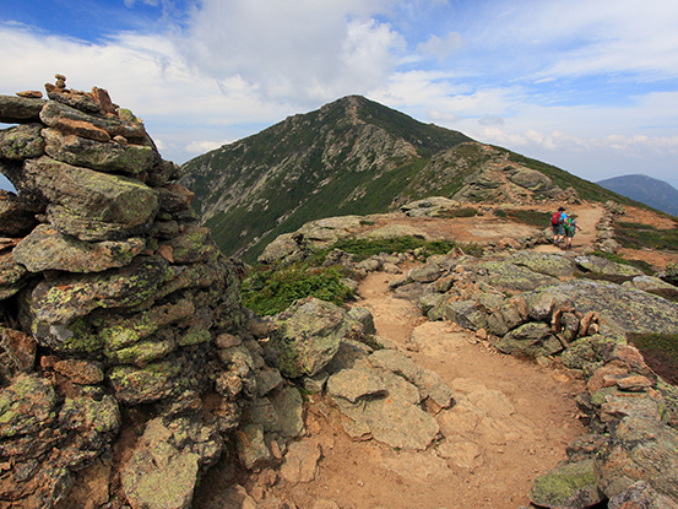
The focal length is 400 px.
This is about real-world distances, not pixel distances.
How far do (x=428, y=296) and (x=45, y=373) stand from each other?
55.0ft

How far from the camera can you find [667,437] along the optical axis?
9620 mm

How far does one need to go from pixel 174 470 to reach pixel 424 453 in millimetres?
6458

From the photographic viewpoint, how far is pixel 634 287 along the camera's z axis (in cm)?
1966

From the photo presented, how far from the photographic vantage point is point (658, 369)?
13.7m

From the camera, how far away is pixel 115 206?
7.62m

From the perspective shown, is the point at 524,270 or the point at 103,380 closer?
the point at 103,380

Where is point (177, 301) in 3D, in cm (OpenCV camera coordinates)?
(-383, 107, 903)

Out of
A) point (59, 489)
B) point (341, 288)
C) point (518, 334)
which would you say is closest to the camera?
point (59, 489)

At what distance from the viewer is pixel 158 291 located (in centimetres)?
857

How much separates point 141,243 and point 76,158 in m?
2.24

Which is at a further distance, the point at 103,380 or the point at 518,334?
the point at 518,334

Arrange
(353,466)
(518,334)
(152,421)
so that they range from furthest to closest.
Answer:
(518,334), (353,466), (152,421)

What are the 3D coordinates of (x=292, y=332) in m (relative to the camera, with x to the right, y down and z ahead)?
(-1.57, 2.41, 12.69)

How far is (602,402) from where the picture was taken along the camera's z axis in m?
12.0

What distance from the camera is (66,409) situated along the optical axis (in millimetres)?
7395

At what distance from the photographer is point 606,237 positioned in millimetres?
36863

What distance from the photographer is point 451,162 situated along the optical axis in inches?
3205

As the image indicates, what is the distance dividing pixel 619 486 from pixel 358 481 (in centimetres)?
520

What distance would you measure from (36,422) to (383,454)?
8.10 m

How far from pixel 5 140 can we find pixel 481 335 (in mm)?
17015

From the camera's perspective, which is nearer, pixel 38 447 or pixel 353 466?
pixel 38 447

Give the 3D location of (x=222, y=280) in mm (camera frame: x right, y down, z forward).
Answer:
(-3250, 680, 10688)
